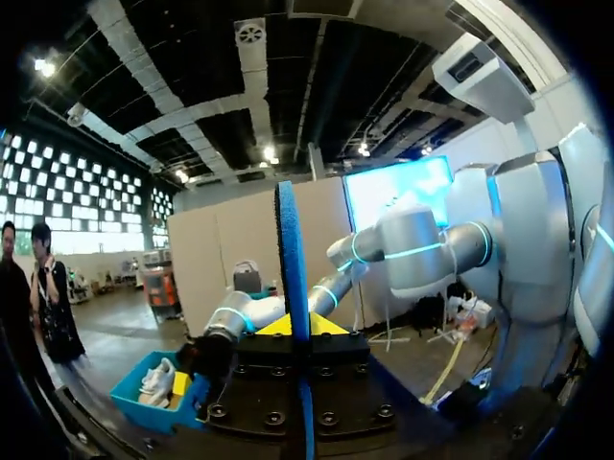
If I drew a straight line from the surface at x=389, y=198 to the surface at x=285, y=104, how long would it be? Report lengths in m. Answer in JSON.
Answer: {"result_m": 4.37}
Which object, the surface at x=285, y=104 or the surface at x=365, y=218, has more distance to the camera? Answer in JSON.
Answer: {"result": "surface at x=285, y=104"}
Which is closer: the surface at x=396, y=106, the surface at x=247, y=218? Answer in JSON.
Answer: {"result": "surface at x=247, y=218"}
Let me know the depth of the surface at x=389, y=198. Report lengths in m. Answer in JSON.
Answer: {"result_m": 1.73}
